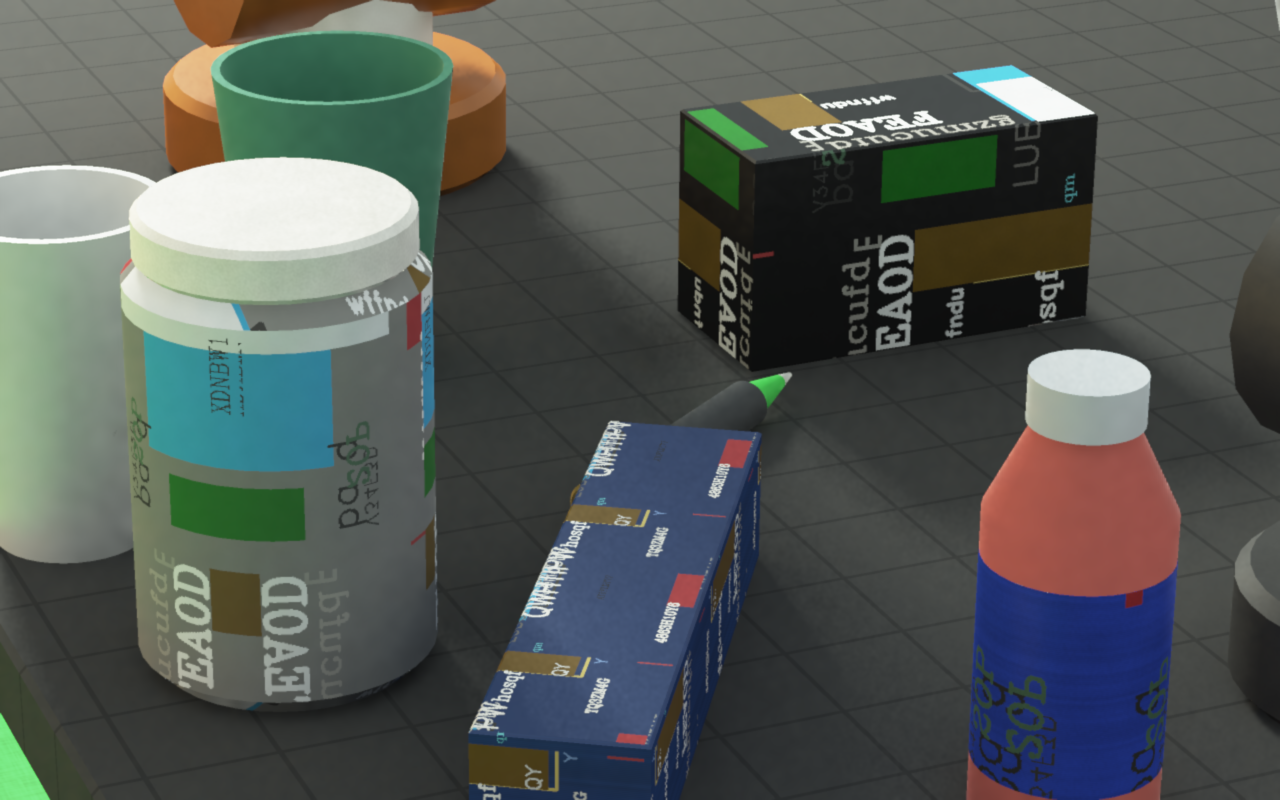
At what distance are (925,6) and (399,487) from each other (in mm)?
684

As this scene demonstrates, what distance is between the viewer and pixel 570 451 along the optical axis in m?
1.135

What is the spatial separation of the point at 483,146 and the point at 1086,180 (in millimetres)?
254

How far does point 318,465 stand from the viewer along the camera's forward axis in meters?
0.940

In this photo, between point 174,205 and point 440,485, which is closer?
point 174,205

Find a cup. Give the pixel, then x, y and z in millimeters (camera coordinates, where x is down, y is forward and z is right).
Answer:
(64, 362), at (-11, 1026, -165)

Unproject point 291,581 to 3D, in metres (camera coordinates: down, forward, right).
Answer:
(0.048, 0.951, -0.093)

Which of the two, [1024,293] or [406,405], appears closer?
[406,405]

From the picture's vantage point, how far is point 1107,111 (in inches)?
57.18

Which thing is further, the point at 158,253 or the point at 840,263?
the point at 840,263

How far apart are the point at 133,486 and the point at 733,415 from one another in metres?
0.233

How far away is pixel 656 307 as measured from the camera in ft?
4.100

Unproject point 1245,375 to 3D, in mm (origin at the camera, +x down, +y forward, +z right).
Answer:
(-7, 966, 163)

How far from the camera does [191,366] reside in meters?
0.931

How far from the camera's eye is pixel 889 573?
1.055 metres

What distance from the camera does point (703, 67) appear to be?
150.2cm

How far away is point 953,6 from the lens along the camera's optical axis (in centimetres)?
158.6

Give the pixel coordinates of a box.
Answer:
(884, 215)

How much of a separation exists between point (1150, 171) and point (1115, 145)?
0.105 ft
